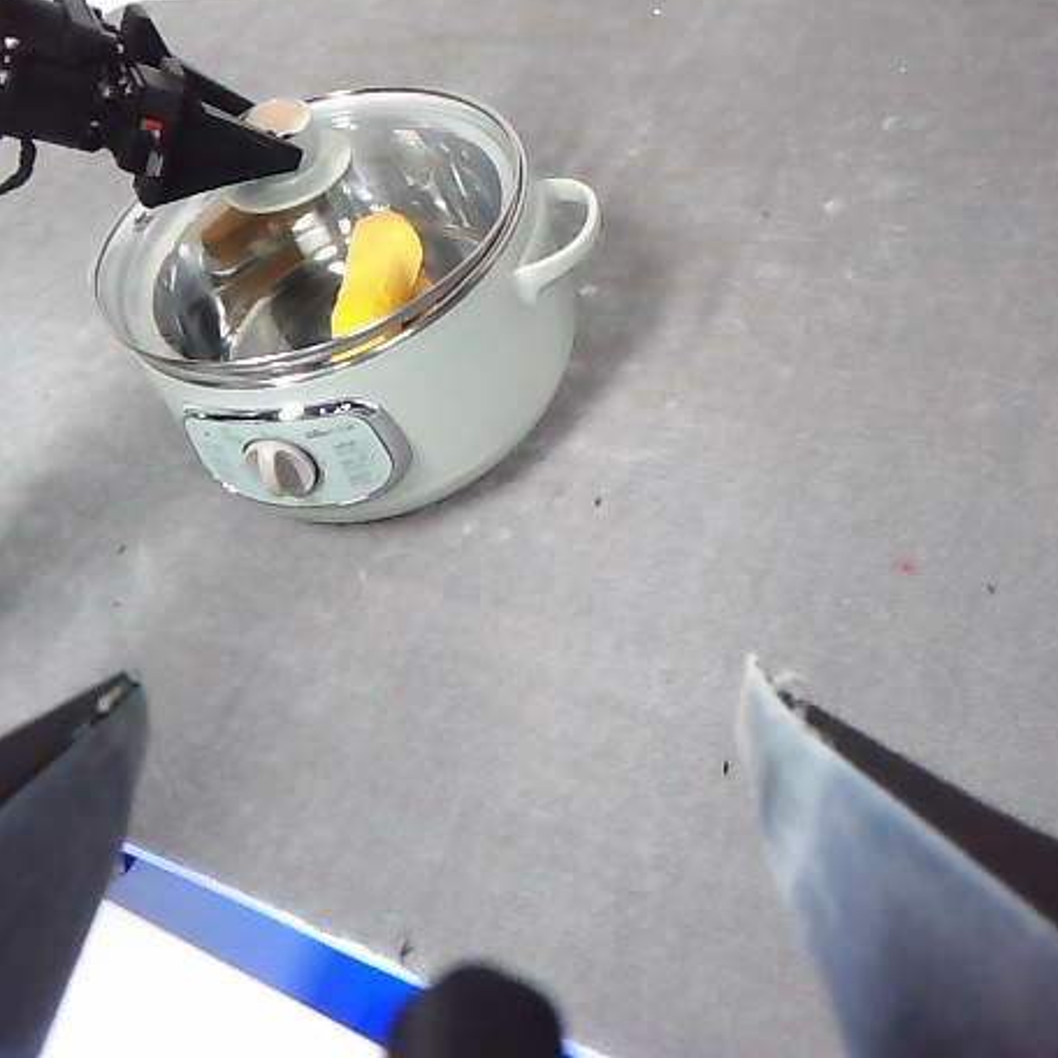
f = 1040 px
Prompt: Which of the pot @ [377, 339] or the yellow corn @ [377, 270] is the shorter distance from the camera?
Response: pot

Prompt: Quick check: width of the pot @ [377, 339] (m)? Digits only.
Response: 0.226

